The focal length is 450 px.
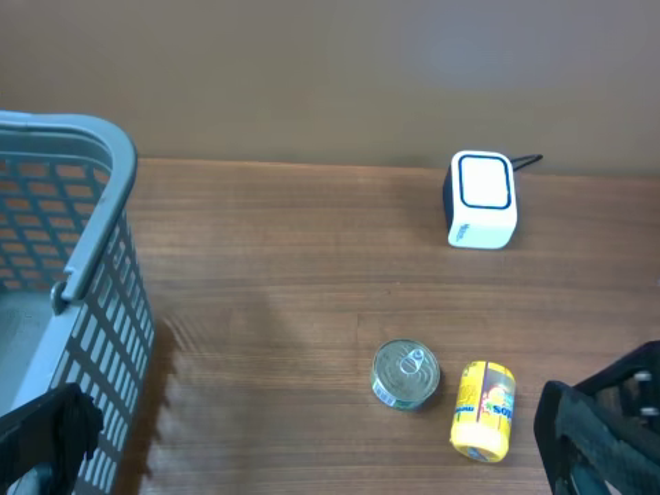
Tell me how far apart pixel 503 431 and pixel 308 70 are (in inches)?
20.29

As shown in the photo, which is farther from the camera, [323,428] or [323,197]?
[323,197]

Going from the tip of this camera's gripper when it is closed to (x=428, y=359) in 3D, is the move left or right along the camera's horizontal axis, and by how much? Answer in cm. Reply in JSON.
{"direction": "right", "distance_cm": 11.7}

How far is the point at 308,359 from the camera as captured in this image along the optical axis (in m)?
0.542

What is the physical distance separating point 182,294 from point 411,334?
0.998 feet

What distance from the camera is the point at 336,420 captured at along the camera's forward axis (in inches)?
19.73

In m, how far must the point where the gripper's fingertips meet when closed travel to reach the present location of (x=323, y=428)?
0.432

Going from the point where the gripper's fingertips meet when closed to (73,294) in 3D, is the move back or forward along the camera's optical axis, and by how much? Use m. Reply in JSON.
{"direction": "forward", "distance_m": 0.165}

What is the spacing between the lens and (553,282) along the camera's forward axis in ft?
2.074

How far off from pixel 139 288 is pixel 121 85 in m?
0.375

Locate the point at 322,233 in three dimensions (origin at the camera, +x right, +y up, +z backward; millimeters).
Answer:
(-12, 21, -661)

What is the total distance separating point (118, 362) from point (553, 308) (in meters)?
0.535

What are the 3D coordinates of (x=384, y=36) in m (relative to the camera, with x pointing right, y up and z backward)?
(0.072, 0.281, -0.595)

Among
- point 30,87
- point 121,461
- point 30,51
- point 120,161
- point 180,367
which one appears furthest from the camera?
point 30,87

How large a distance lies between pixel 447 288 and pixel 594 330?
194 millimetres

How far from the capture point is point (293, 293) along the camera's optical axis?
23.46 inches

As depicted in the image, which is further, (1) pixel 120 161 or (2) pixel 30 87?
(2) pixel 30 87

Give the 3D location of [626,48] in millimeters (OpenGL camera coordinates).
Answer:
(400, 268, -612)

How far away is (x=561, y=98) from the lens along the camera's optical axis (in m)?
0.672

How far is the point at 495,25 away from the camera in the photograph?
58.6cm

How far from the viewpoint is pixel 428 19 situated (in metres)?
0.579

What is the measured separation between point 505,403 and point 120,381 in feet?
1.253

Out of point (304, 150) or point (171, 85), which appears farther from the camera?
point (304, 150)

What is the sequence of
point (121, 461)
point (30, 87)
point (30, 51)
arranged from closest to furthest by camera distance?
point (121, 461)
point (30, 51)
point (30, 87)

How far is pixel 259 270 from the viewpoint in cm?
61.5

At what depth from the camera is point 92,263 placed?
27.7 cm

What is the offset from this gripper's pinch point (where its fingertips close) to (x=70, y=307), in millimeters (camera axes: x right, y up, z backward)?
(-153, -2, -168)
